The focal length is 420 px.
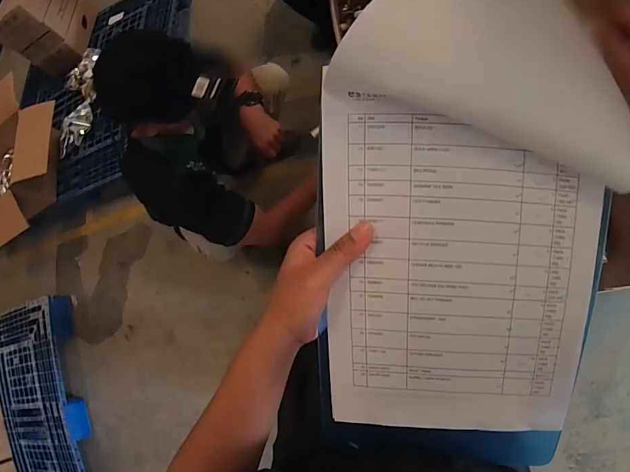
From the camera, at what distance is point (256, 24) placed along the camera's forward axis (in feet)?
4.970

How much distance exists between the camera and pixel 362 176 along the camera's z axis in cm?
30.9

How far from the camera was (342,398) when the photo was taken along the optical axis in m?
0.350

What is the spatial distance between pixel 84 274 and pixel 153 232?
414 millimetres

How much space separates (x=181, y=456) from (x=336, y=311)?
0.641ft

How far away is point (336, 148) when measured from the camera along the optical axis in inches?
12.07

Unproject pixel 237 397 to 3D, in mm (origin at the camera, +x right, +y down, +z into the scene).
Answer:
(-68, 130, 326)

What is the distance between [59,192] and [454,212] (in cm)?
180.5

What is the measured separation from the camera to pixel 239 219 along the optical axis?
0.978 metres

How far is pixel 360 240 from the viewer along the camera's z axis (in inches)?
12.15

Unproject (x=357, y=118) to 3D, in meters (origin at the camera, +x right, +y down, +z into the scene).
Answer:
(0.028, -0.086, 0.298)

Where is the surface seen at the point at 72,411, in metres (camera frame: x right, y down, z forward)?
(-1.107, 0.682, 1.494)

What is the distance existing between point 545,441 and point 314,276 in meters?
0.261

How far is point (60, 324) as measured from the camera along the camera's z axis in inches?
62.62

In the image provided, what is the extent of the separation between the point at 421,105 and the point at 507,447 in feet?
1.005

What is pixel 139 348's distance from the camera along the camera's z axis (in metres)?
1.577

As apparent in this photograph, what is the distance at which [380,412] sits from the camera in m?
0.341
